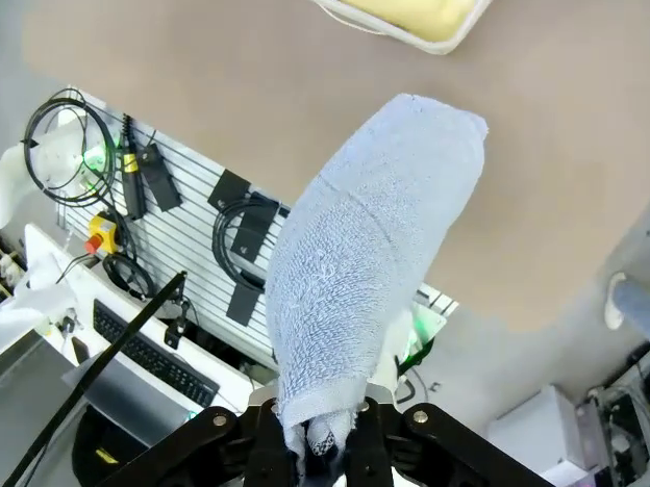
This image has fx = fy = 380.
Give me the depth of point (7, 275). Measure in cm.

226.8 cm

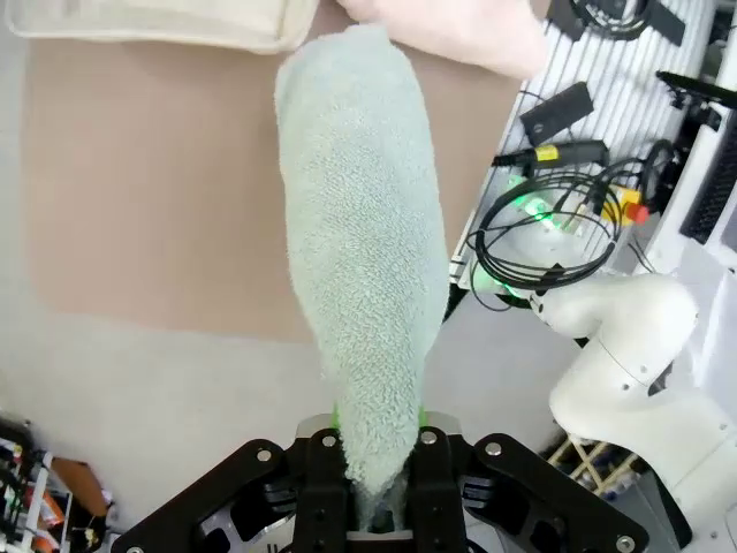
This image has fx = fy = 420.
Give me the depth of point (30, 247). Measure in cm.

43.3 cm

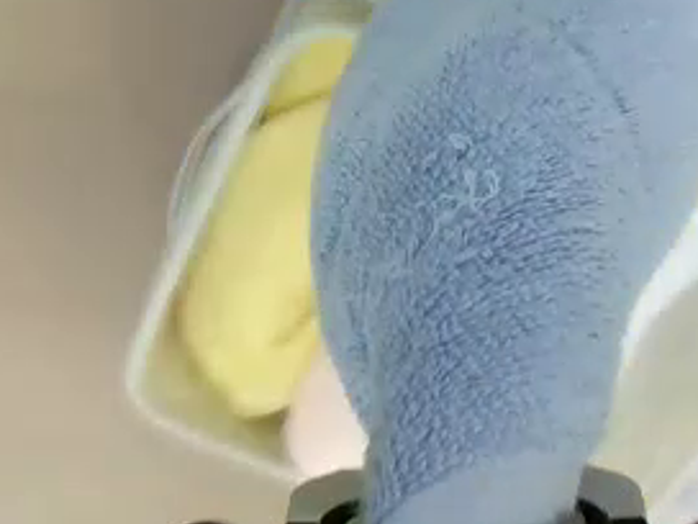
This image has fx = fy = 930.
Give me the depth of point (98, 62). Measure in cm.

49.9 cm

